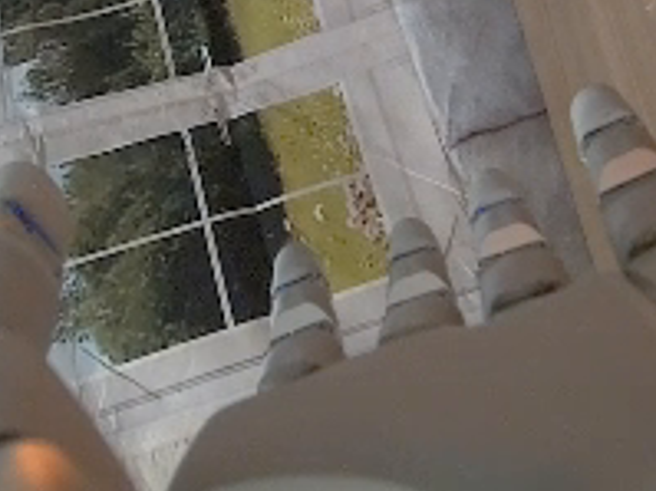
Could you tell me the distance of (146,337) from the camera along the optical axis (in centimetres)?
51.0

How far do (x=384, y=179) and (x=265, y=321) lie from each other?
0.417 feet

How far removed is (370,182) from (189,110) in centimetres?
14.8

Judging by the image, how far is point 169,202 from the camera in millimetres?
533

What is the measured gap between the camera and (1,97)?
54.6cm

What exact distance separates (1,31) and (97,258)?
196 millimetres

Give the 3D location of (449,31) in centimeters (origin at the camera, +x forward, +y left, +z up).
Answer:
(54.6, -9.2, 15.1)

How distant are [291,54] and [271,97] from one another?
0.117ft

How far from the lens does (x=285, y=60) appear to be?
56.1cm

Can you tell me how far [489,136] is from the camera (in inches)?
21.09

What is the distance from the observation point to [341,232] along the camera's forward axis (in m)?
0.529

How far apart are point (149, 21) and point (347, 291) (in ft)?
0.836

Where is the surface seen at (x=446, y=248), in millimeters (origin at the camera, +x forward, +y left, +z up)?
(525, -83, 0)

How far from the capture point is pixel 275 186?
21.21 inches

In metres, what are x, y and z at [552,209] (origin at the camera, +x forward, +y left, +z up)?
(0.529, -0.160, 0.026)

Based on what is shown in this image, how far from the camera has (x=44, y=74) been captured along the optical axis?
21.84 inches

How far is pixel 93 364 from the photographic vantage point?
1.667 ft
